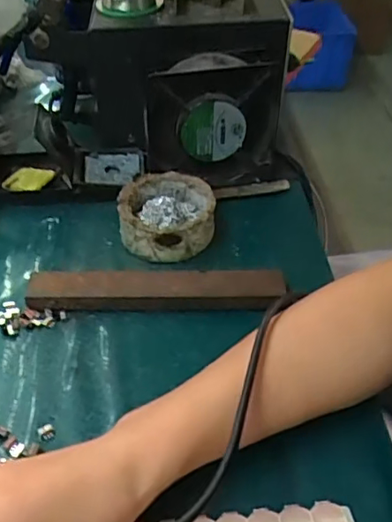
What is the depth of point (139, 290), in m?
0.43
